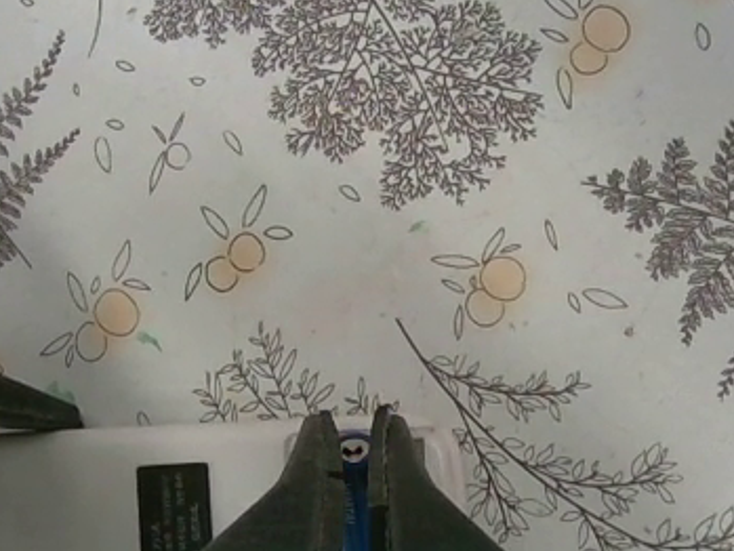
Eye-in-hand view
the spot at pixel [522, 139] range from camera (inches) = 7.3
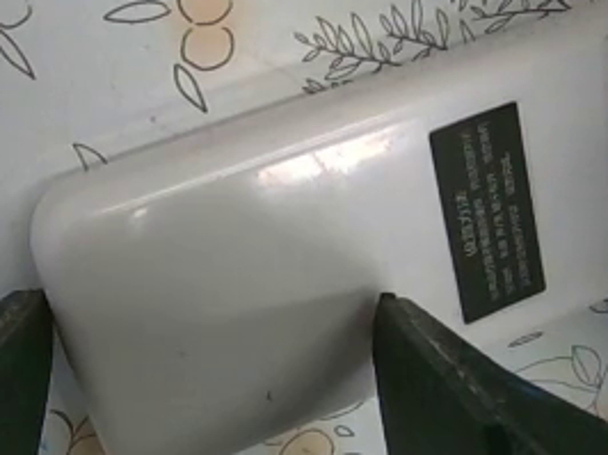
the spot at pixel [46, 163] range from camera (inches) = 5.6
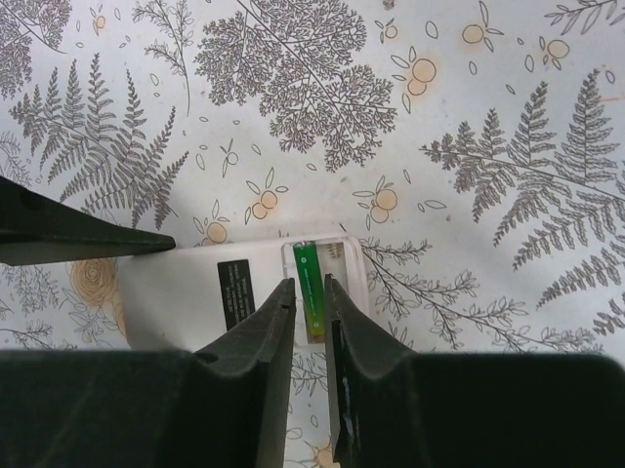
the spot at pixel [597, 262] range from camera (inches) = 5.9
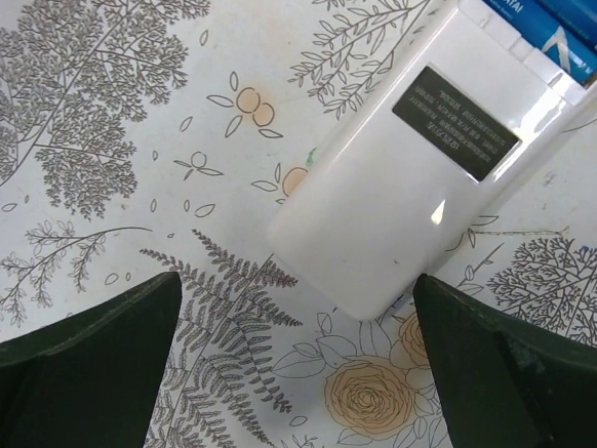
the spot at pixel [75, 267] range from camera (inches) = 7.4
